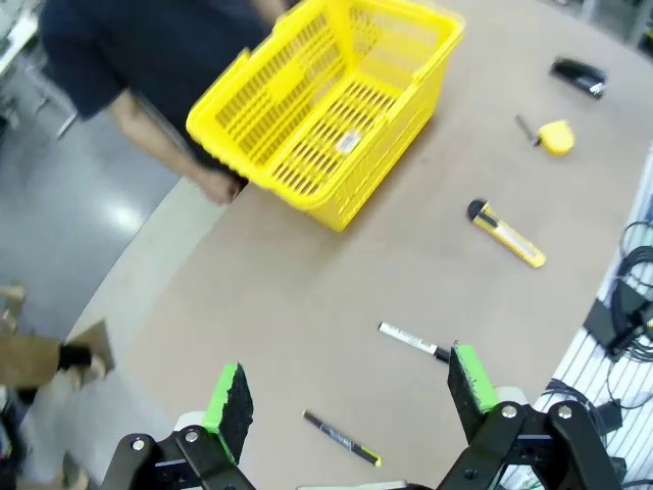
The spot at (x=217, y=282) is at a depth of 602 mm.
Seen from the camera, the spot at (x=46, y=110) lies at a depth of 2735 mm.
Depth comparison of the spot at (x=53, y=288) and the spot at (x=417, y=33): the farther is the spot at (x=53, y=288).
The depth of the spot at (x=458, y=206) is 547 mm.
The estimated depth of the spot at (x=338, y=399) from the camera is 498 mm.
